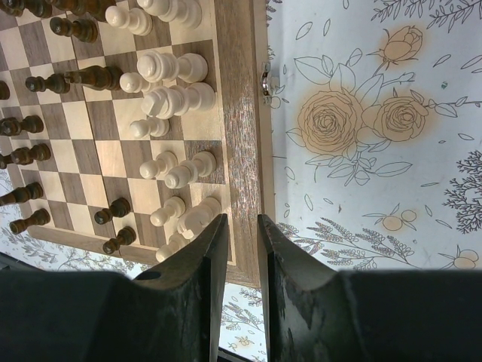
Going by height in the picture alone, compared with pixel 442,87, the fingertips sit lower.
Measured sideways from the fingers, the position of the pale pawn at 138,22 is 6.3cm left.
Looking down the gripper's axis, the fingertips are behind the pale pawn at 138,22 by 11.1cm.
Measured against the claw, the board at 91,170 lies left.
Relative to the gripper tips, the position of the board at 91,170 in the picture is higher.
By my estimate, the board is 25.4cm from the camera.
